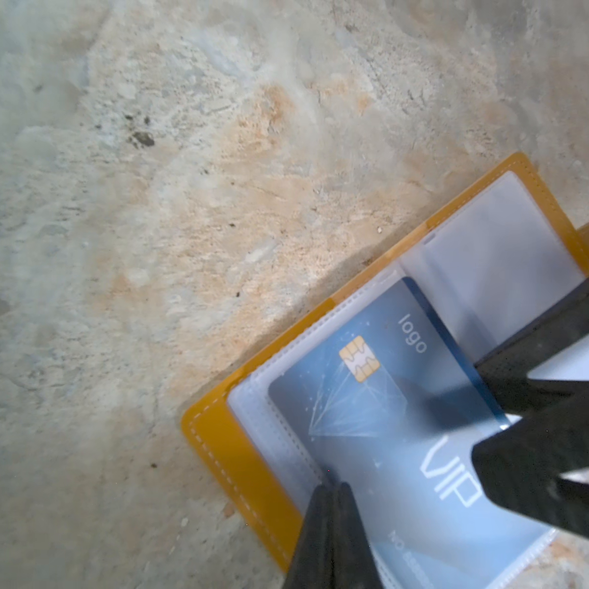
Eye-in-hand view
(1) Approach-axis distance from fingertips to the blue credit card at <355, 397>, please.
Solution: approx. 1.7 centimetres
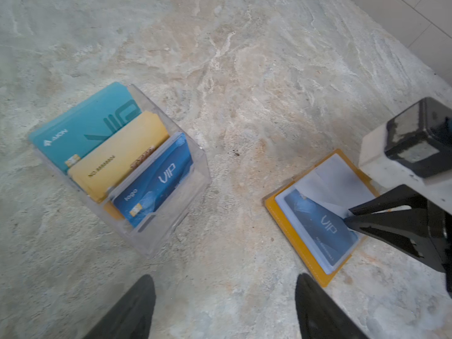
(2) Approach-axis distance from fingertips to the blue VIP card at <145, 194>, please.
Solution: approx. 10.2 centimetres
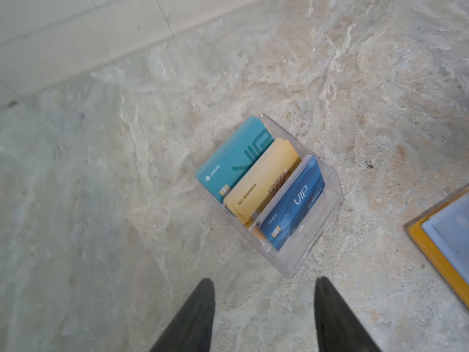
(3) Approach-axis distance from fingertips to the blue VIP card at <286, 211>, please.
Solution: approx. 12.6 centimetres
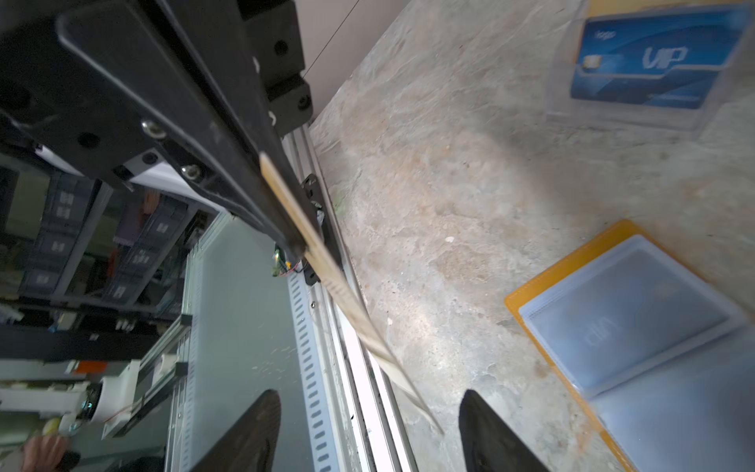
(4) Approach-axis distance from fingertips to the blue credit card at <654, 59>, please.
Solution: approx. 16.4 centimetres
